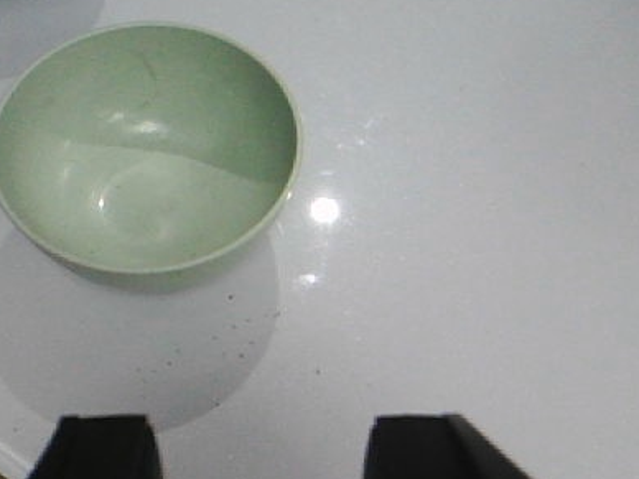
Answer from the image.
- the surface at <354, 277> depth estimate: 0.385 metres
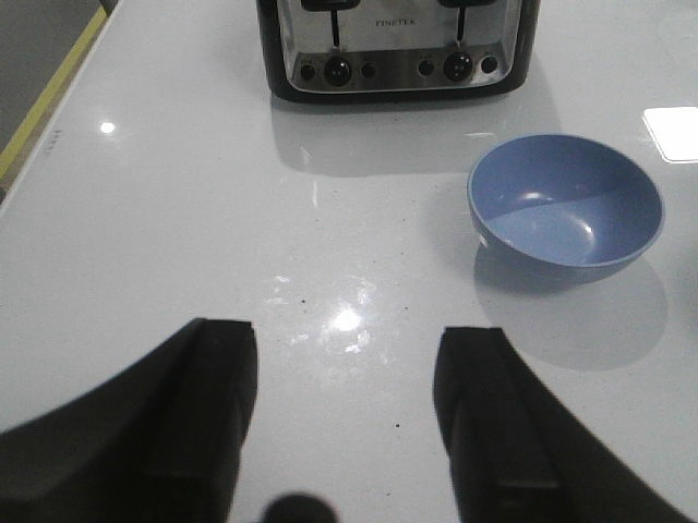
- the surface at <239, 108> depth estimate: 0.572 metres
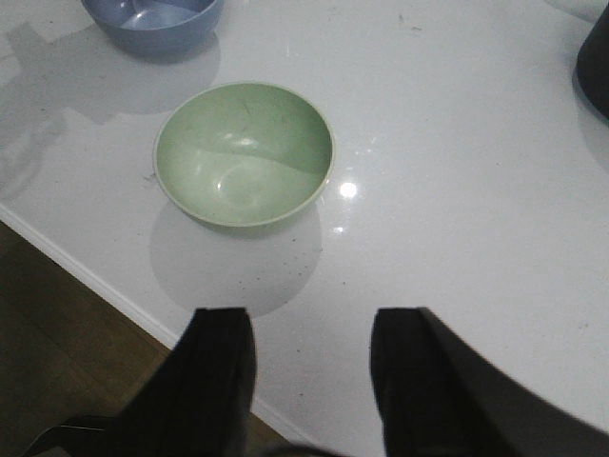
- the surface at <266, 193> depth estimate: 0.389 metres
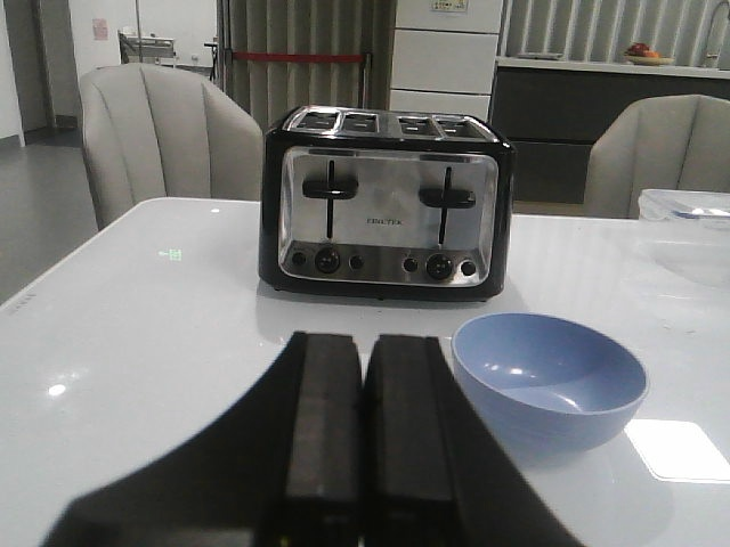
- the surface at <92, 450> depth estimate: 0.368 metres
